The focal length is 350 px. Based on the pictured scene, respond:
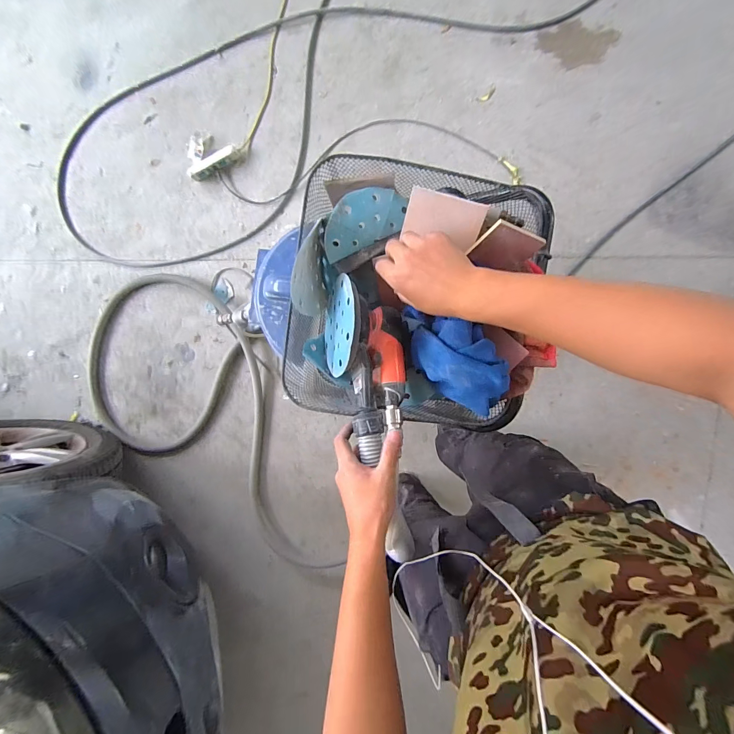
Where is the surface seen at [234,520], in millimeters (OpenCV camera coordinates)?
(-566, 652, 1476)

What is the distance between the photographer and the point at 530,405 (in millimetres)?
1256

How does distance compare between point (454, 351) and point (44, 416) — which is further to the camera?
point (44, 416)

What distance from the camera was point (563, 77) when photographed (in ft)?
4.007

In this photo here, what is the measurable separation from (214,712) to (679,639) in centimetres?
112.2

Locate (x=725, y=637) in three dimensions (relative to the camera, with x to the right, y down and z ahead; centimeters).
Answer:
(20.0, 15.0, 19.3)

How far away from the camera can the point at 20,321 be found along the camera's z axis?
4.536 ft

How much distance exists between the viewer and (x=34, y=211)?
54.17 inches

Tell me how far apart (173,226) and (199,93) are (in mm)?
509

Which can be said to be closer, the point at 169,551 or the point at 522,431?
the point at 169,551

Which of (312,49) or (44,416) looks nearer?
(312,49)

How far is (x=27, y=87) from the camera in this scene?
1.364 metres

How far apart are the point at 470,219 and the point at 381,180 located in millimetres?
141

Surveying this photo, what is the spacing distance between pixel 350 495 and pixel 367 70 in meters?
1.479

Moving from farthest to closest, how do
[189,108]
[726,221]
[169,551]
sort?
[189,108]
[726,221]
[169,551]

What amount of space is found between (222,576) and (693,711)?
165.9 centimetres

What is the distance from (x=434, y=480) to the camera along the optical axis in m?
1.329

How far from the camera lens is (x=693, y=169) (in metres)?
1.147

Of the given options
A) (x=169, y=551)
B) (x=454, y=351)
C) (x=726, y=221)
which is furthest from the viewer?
(x=726, y=221)

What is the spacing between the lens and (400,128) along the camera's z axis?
1.255 m

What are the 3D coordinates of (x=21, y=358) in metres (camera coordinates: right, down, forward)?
(-1.362, -0.034, 1.367)

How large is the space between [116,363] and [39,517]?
0.673 metres

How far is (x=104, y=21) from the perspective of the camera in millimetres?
1309
